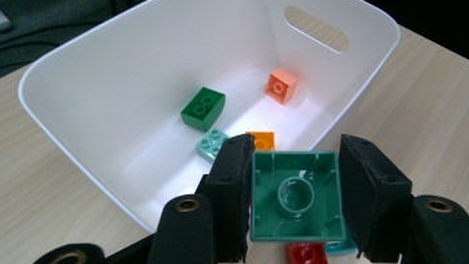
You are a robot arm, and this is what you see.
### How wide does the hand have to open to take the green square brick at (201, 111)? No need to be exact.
Somewhere near 37 millimetres.

